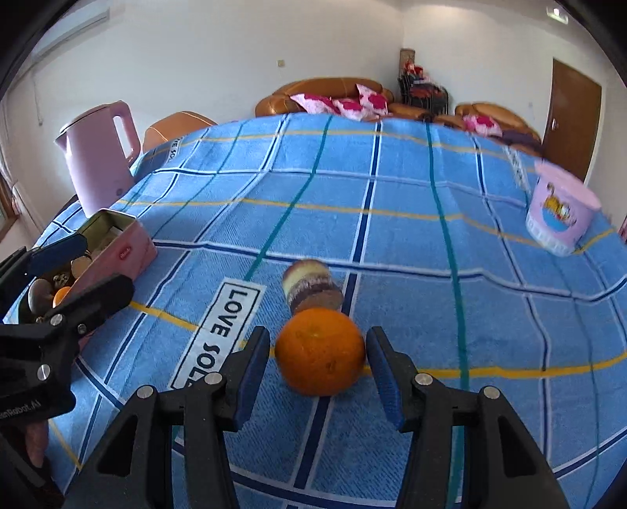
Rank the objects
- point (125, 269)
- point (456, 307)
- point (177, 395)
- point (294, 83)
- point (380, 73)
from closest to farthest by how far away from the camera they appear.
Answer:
point (177, 395) → point (456, 307) → point (125, 269) → point (294, 83) → point (380, 73)

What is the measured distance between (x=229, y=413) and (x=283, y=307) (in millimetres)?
102

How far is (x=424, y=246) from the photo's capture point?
189 millimetres

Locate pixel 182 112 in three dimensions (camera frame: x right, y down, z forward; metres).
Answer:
(-0.753, -0.888, 0.988)

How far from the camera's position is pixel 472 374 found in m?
0.110

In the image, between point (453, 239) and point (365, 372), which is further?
point (453, 239)

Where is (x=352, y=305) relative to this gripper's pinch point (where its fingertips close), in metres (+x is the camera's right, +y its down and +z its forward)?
(0.023, -0.013, 0.028)

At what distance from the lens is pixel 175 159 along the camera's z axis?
0.355 metres

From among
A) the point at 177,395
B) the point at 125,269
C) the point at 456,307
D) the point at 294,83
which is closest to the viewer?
the point at 177,395

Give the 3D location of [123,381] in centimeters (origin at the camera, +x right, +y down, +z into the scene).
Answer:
(-13.8, 8.0, 11.6)

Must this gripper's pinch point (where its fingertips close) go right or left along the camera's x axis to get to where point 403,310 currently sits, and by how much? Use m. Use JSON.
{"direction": "right", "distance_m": 0.056}

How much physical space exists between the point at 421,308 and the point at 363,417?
8.0 centimetres

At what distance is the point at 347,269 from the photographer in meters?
0.181

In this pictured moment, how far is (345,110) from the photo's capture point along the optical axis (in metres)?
2.002

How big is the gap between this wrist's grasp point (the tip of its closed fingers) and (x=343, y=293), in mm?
45

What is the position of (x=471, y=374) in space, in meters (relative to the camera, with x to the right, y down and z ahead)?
(0.091, 0.061, 0.110)

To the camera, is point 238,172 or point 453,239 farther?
point 238,172

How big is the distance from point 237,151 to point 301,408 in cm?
37.2

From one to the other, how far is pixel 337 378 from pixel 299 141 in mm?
326

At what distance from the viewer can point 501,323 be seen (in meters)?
0.128

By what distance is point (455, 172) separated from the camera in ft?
0.880

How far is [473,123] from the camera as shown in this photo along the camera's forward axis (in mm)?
2115

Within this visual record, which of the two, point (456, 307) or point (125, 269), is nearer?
point (456, 307)

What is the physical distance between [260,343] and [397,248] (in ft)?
0.455

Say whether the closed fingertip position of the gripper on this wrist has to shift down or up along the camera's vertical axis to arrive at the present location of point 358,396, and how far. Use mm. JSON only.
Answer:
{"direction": "down", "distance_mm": 32}

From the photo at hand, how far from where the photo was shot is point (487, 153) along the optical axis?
257mm

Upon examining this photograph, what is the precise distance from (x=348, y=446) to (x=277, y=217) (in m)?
0.205
